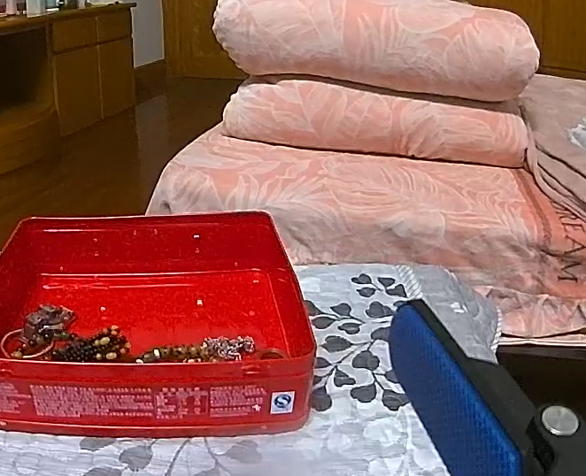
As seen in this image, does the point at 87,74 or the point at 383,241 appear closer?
the point at 383,241

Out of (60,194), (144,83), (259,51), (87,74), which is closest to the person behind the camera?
(259,51)

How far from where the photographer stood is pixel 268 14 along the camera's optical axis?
982 millimetres

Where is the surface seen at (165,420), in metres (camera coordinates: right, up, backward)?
(-0.080, -0.124, -0.343)

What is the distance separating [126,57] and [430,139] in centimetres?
225.9

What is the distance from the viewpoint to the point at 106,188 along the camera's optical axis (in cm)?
195.7

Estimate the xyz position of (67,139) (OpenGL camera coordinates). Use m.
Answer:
(-1.077, 0.466, -2.424)

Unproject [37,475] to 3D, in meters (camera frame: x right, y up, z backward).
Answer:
(-0.155, -0.162, -0.303)

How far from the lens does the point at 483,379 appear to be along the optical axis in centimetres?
9.7

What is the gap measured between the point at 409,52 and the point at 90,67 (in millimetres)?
1987

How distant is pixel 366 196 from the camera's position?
3.006 ft

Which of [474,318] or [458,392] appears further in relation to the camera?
[474,318]

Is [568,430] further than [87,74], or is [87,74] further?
[87,74]

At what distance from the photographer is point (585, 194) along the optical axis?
85.7cm

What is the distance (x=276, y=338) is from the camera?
0.467m

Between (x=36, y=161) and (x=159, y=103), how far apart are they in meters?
1.205

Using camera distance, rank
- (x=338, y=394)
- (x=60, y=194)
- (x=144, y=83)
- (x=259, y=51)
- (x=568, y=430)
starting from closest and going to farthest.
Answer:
(x=568, y=430)
(x=338, y=394)
(x=259, y=51)
(x=60, y=194)
(x=144, y=83)

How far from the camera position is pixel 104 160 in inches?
87.11

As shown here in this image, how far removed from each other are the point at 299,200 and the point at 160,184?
0.254m

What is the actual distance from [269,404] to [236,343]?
9.8 centimetres

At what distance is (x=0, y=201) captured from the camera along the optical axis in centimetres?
176.3

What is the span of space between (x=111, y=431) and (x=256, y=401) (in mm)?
100

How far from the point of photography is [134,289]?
518 millimetres
